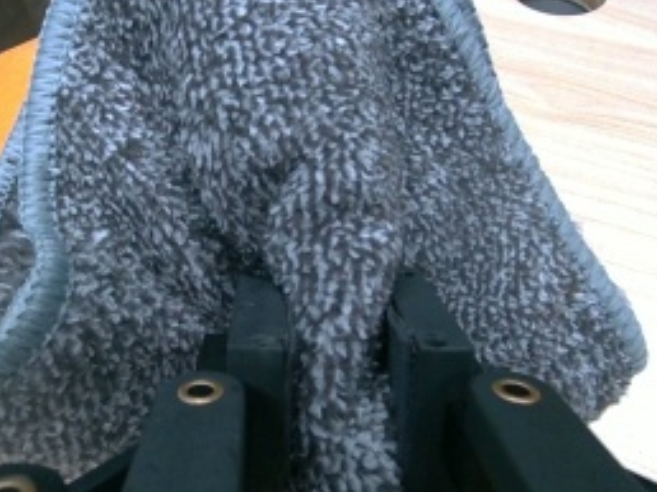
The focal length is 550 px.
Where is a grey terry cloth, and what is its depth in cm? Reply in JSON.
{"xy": [268, 131], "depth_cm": 8.9}
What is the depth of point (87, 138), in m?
0.089
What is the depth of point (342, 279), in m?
0.087
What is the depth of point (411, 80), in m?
0.110
